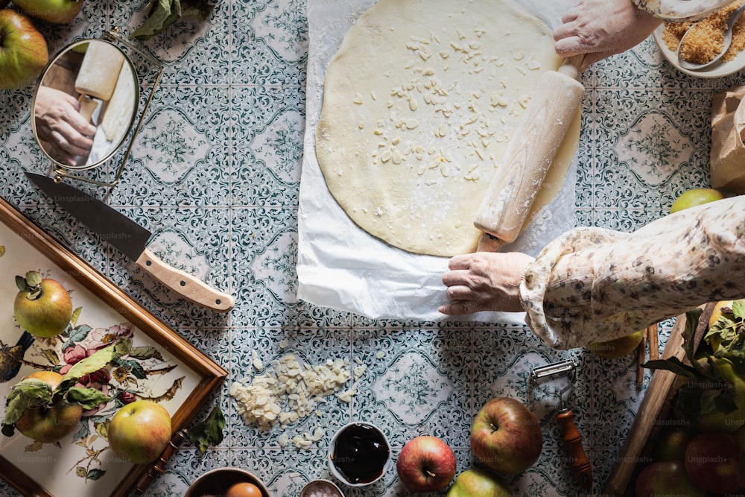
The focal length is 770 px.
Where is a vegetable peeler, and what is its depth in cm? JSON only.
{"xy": [567, 419], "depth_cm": 91.6}
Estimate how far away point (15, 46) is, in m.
0.894
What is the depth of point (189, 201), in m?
0.944
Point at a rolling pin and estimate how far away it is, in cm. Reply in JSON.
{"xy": [529, 155], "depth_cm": 88.8}
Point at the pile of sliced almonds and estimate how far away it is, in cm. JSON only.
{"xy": [292, 393], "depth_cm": 93.1}
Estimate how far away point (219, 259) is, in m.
0.943
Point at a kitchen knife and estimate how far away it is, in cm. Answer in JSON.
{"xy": [130, 241], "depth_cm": 92.5}
